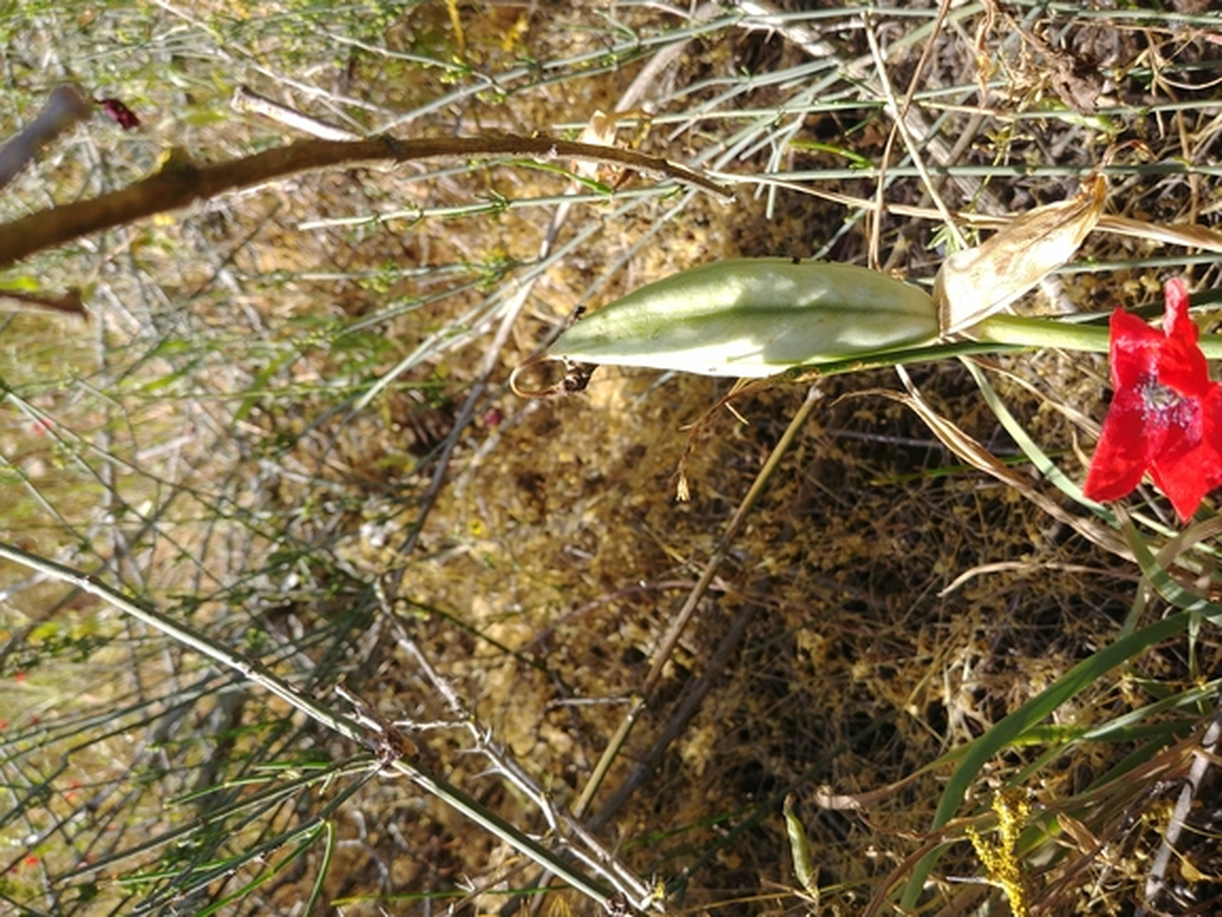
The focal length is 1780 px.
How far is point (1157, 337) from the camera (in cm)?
32.5
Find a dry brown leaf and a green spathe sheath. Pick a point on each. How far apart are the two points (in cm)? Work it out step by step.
Dry brown leaf: pixel (1015, 259), depth: about 33.0 cm
Green spathe sheath: pixel (755, 318), depth: about 33.5 cm
Difference in the image plane: about 4.9 cm
Depth difference = 33.5 - 33.0 = 0.5 cm
Straight-line distance = sqrt(difference in the image plane^2 + depth difference^2) = sqrt(4.9^2 + 0.5^2) = 4.9 cm
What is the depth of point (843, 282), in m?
0.334
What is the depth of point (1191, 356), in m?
0.318
